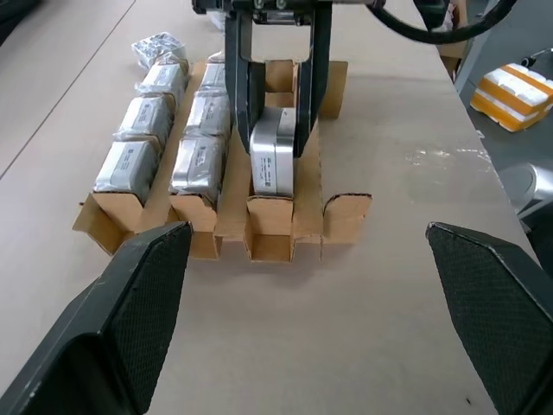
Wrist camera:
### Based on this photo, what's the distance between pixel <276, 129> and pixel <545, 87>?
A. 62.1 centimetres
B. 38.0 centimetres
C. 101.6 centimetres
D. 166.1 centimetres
D

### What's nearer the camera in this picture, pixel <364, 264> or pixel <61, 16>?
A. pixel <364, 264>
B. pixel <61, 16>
A

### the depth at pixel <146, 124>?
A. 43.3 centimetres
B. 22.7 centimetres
B

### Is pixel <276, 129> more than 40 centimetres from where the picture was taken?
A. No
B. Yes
A

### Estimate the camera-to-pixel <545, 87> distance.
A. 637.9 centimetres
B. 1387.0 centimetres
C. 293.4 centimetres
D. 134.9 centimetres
D

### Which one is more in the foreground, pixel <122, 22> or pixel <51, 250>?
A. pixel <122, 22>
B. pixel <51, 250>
B

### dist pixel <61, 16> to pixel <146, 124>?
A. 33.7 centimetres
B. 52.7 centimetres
A

